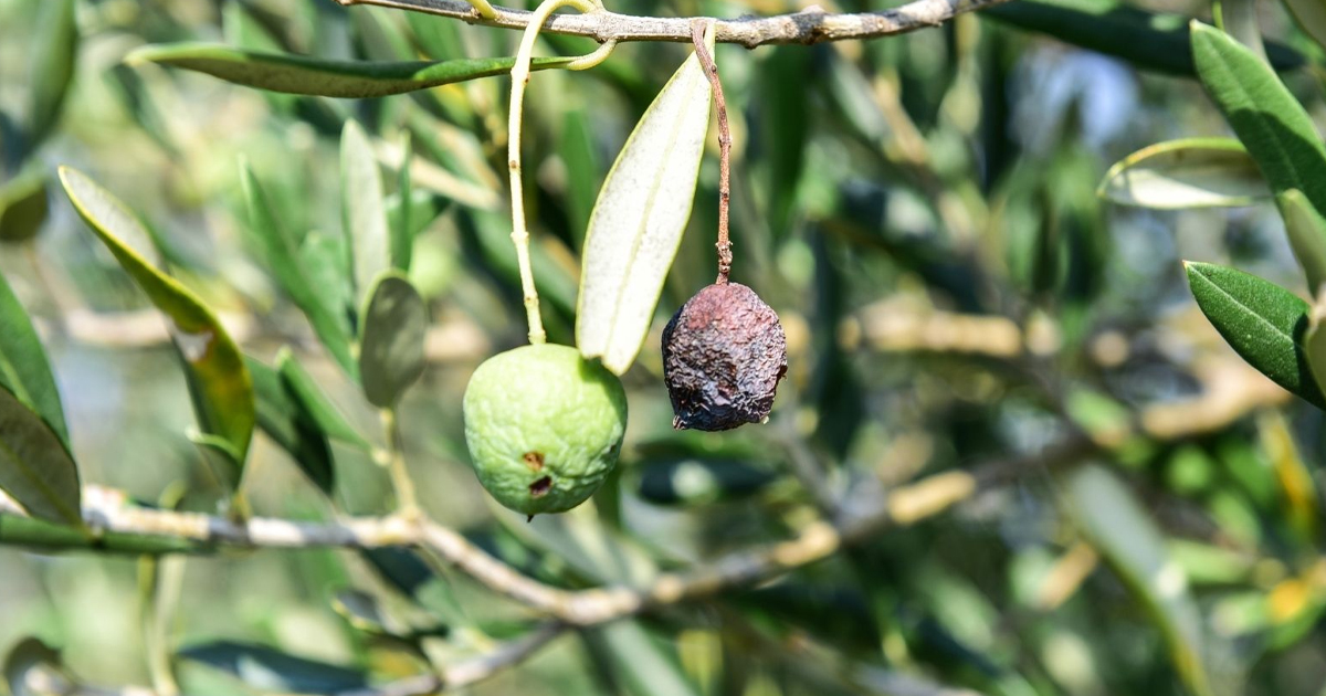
How long do you think the narrow green leaf at pixel (327, 71) is?
(A) 0.02 meters
(B) 0.03 meters
(C) 0.05 meters
Answer: C
How long is the olive stem at pixel (723, 148)?
(A) 0.03 meters
(B) 0.05 meters
(C) 0.09 meters
(D) 0.15 meters
Answer: A
How far are the shriveled dark olive at pixel (723, 358) and the olive stem at pixel (723, 148) from each other?
(A) 0.08 meters
(B) 0.02 meters
(C) 0.04 meters
Answer: B
